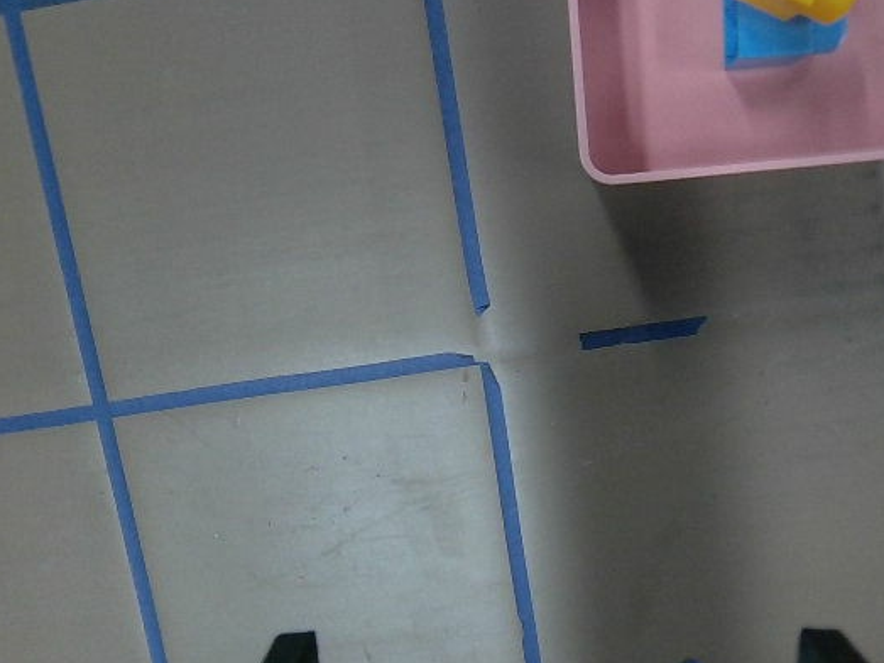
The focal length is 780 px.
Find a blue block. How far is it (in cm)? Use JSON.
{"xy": [761, 41], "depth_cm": 40.5}
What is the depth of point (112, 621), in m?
0.508
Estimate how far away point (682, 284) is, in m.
0.462
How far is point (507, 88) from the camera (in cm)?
44.8
